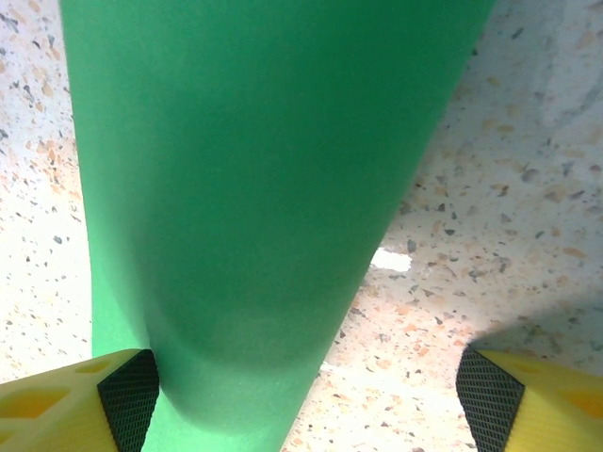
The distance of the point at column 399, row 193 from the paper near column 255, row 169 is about 3.0cm.
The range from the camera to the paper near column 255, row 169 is 7.4cm.
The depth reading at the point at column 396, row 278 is 8.8cm.
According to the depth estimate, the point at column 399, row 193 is 7.6cm from the camera.
